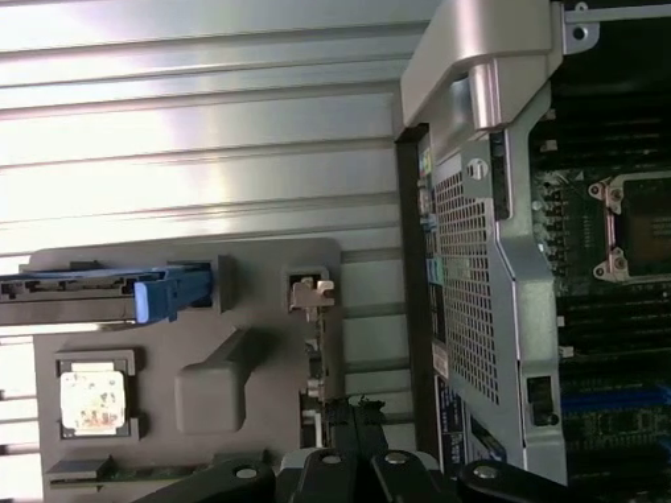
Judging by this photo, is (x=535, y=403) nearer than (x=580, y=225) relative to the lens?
Yes

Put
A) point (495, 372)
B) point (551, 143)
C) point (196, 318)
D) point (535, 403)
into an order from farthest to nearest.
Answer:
point (196, 318)
point (551, 143)
point (495, 372)
point (535, 403)

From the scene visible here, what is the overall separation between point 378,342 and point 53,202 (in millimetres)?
253

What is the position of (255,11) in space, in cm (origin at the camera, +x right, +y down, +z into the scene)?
(-5.6, -16.9, 36.8)

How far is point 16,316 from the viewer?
0.698ft

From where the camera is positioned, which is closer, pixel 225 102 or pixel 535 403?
pixel 535 403

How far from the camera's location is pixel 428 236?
346 millimetres

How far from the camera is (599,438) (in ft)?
1.178

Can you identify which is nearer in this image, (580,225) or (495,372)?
(495,372)

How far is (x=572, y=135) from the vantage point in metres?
0.355

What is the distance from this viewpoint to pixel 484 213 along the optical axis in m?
0.232

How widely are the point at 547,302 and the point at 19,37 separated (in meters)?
0.387

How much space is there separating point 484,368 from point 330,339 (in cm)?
14.0

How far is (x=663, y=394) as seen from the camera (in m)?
0.358

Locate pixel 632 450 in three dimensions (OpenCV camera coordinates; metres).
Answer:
(0.206, 0.139, 0.359)

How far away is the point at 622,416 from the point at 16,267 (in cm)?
43.9

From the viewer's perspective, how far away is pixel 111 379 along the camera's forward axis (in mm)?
345

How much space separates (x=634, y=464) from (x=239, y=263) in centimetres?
30.9

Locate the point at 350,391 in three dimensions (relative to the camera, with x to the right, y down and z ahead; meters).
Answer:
(0.011, 0.101, 0.374)

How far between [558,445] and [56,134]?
0.366 meters

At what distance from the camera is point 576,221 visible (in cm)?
35.7

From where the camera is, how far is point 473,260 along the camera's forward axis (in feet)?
0.831

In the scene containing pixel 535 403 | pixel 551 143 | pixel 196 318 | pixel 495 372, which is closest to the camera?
pixel 535 403
